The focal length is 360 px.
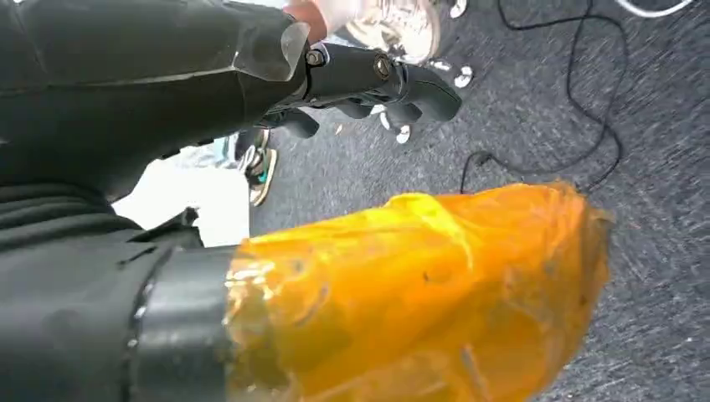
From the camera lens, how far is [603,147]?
33.7 centimetres

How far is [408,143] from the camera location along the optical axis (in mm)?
539

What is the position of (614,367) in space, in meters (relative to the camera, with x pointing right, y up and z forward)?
(0.218, -0.142, 0.306)

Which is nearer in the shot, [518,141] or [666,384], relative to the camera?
[666,384]

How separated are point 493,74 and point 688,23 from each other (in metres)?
0.183

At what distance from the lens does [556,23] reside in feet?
1.282

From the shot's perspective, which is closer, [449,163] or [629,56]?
[629,56]

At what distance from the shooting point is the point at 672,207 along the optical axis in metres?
0.293

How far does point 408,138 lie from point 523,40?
0.196 m

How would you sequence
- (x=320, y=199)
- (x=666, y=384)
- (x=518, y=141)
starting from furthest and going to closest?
(x=320, y=199) > (x=518, y=141) > (x=666, y=384)

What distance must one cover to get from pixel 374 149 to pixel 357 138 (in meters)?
0.055

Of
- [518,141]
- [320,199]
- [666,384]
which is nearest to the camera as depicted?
[666,384]

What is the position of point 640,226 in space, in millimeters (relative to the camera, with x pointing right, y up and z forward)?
(242, -20, 306)

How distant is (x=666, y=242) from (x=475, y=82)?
10.80 inches

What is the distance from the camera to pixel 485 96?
1.474ft

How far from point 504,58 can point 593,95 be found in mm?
122

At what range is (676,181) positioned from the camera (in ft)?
0.964

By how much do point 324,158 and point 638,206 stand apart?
0.514 m

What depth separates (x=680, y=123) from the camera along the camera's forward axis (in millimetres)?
297

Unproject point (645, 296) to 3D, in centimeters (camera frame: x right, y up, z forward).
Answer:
(23.9, -7.9, 29.8)

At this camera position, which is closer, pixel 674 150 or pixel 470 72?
pixel 674 150

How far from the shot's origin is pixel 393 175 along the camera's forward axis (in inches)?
21.71

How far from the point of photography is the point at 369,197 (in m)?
0.585
